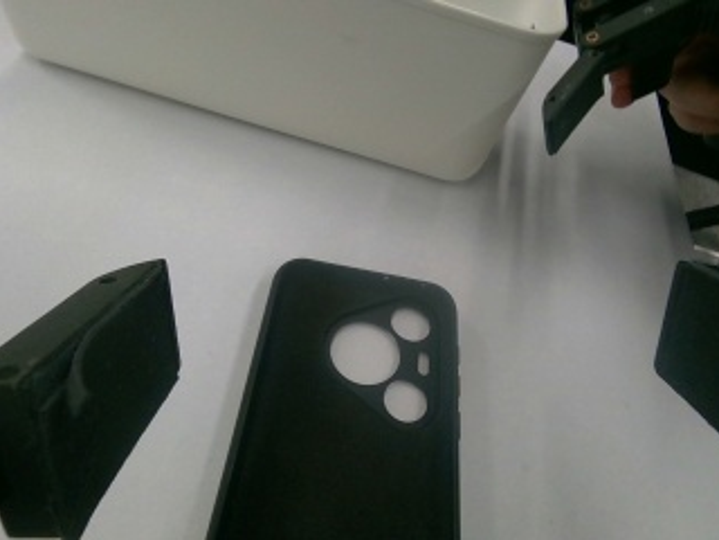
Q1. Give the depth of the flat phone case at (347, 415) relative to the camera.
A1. 7.1 inches

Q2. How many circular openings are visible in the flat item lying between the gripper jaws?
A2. Three circular openings

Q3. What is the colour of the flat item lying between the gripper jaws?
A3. The item is black.

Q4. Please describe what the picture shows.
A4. A phone case with camera cut-outs lies on a pale surface between two gripper jaws, with a smooth-sided container behind it and part of a hand holding a dark device at the upper right.

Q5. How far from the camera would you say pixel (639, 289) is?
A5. 10.1 inches

